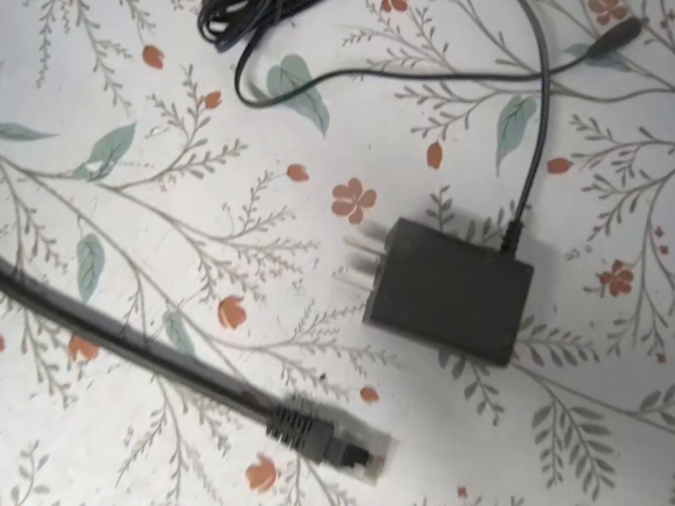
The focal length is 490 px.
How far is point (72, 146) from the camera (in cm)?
18.2
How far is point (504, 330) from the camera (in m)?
0.160
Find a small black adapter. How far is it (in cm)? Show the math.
Position in the image: (448, 297)
Edges: (376, 267), (521, 318)
Size in pixels = sqrt((521 - 376)^2 + (318 - 267)^2) = 154 px
True size: about 5.1 cm
Depth = focal length * true size / size in pixels = 490 * 5.1 / 154 = 16.2 cm
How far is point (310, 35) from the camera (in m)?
0.192
